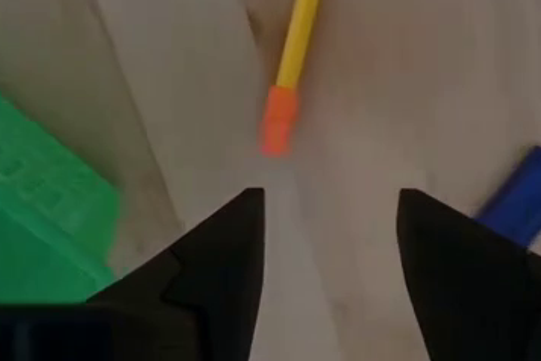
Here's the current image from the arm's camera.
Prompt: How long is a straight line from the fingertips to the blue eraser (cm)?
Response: 10.2 cm.

